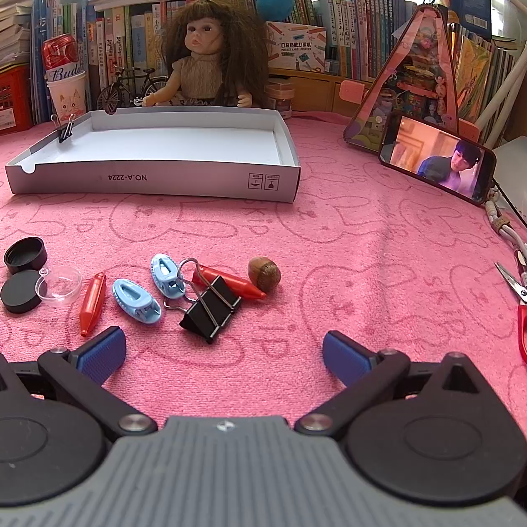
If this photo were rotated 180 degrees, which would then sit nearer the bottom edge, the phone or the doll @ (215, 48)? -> the doll
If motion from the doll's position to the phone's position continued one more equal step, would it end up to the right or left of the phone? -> right
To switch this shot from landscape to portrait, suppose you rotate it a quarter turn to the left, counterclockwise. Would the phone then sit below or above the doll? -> above
